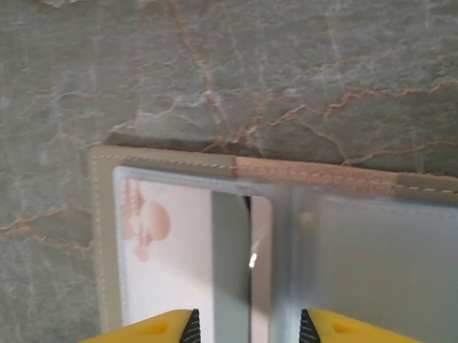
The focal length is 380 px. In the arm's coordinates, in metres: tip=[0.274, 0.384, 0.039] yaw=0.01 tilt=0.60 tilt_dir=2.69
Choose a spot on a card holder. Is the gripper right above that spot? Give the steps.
Card holder: pixel (439, 260)
Where the gripper would land: (269, 307)
Gap right in the image: about 0.040 m
Gap up in the image: about 0.020 m
Image right, in the arm's axes = (cos(yaw), sin(yaw)) = (cos(0.01), sin(0.01)) = (1.000, 0.010)
Image up, in the arm's axes = (-sin(yaw), cos(yaw)) = (-0.010, 1.000)
Move = gap right * image right + gap up * image up = 0.040 * (1.000, 0.010) + 0.020 * (-0.010, 1.000) = (0.040, 0.020) m
Target = tip + move = (0.274, 0.384) + (0.040, 0.020) = (0.314, 0.404) m
Length of the move = sqrt(0.040^2 + 0.020^2) = 0.045 m
Lined up (within 0.02 m)? 0.045 >= 0.02, so no
